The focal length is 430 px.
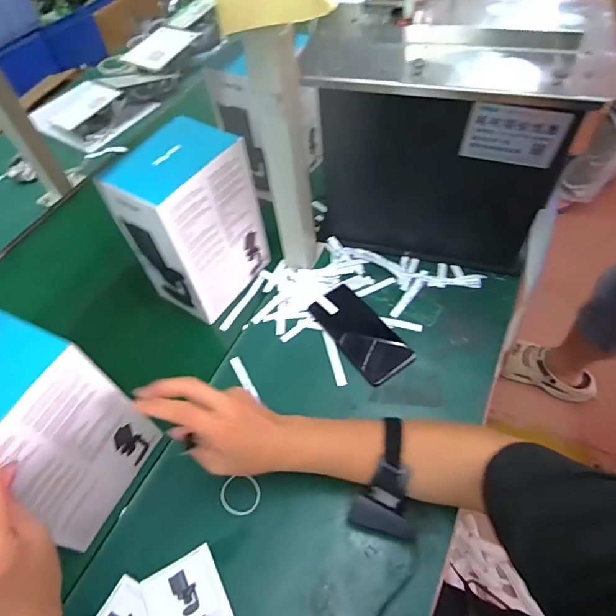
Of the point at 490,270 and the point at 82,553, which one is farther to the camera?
the point at 490,270

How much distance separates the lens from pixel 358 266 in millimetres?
698

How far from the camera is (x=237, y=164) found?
0.56 metres

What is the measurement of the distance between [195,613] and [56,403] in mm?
258

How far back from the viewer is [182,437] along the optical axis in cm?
42.5

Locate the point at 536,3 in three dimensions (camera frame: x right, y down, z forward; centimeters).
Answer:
(27.8, -37.0, 52.7)

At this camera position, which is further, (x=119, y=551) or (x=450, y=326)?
(x=450, y=326)

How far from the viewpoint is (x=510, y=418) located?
1308mm

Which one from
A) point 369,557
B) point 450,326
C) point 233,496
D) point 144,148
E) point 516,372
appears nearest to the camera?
point 369,557

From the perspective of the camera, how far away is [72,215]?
0.85 metres

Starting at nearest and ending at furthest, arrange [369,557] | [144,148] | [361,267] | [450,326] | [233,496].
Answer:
[369,557] → [233,496] → [144,148] → [450,326] → [361,267]

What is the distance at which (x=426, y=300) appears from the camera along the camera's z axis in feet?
2.15

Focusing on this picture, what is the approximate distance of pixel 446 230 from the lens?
0.66m

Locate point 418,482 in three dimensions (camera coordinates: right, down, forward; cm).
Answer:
(11.3, 17.9, 44.3)

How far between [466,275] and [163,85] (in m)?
0.89

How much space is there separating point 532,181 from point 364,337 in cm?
29.3

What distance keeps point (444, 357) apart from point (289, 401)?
0.723 feet

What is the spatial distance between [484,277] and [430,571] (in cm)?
40.7

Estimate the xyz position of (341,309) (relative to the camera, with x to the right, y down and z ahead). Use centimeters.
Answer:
(5.1, 0.2, 64.7)

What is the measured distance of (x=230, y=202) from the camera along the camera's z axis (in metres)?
0.58

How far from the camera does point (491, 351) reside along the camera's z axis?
59.8 centimetres

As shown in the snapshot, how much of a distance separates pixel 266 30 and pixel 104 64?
43.21 inches

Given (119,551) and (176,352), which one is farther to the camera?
(176,352)
